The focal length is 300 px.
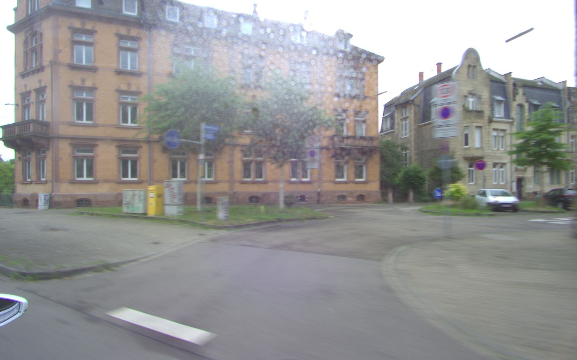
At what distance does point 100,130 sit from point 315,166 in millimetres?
15592

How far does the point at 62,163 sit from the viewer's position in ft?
63.7

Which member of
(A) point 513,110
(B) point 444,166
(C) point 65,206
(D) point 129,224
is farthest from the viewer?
(A) point 513,110

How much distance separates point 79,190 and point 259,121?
14.4 m

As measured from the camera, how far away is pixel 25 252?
6171 mm

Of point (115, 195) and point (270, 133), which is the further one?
point (115, 195)

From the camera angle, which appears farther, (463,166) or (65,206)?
(463,166)

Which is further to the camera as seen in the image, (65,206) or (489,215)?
(65,206)

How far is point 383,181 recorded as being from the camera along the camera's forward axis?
3289 cm

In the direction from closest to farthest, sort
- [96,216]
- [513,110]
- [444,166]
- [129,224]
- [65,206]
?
[129,224] < [96,216] < [65,206] < [444,166] < [513,110]

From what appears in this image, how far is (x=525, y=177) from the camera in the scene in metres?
33.3

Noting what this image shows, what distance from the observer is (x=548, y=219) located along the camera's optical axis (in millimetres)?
15097

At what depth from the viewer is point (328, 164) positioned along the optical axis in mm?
25525

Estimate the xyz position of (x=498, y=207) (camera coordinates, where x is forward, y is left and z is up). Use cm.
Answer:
(1841, -1308, -129)

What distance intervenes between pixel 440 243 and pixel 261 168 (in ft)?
70.2

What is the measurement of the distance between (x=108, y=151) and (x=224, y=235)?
15.8 meters

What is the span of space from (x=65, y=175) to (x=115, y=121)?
464cm

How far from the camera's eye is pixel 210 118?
12928mm

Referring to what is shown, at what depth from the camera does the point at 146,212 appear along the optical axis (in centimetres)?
1315

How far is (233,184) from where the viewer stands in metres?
22.9

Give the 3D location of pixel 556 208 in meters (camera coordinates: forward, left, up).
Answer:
(18.97, -17.19, -1.42)

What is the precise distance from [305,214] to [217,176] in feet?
35.5

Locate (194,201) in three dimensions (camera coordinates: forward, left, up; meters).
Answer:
(21.88, 7.01, -1.12)
